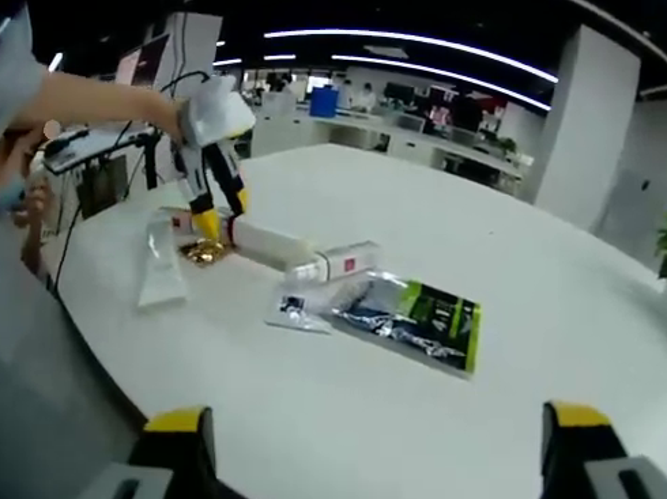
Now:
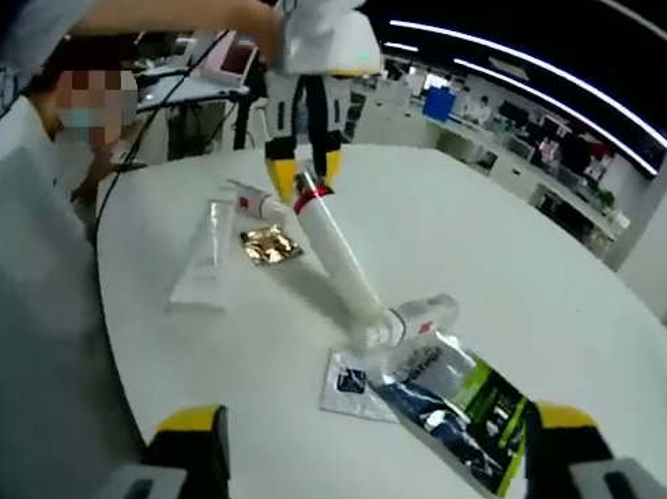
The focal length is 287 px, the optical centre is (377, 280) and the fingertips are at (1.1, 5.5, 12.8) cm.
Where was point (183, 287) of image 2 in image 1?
[146, 293]
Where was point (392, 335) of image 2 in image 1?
[320, 269]
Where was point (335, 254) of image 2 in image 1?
[260, 235]
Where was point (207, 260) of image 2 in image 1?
[160, 267]
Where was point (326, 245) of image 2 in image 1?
[251, 233]
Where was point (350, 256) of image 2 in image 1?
[273, 231]
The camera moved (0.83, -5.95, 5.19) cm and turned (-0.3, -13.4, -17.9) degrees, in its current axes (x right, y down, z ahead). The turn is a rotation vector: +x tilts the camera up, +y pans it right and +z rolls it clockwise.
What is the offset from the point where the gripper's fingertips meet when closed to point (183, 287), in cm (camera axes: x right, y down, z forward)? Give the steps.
In image 1: (146, 293)
Lens distortion: too large to triangulate
Estimated depth ≈ 21.8 cm
Right of the camera ≈ -17.7 cm
Down from the camera ≈ 0.6 cm
Offset = (right, down, depth) − fingertips = (-17.7, 0.6, 21.8) − (1.1, 5.5, 12.8) = (-18.8, -4.9, 9.0) cm
Would closing now pinch that exact spot? no
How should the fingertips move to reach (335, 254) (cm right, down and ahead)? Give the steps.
In image 1: (260, 235)
Lens distortion: too large to triangulate
Estimated depth ≈ 25.5 cm
Right of the camera = (x − centre x) × depth ÷ focal length = (335 − 377) × 25.5 ÷ 287 = -3.7 cm
Down from the camera = (y − centre y) × depth ÷ focal length = (254 − 280) × 25.5 ÷ 287 = -2.3 cm
Offset = (right, down, depth) − fingertips = (-3.7, -2.3, 25.5) − (1.1, 5.5, 12.8) = (-4.8, -7.8, 12.7) cm
Would closing now pinch that exact spot? no
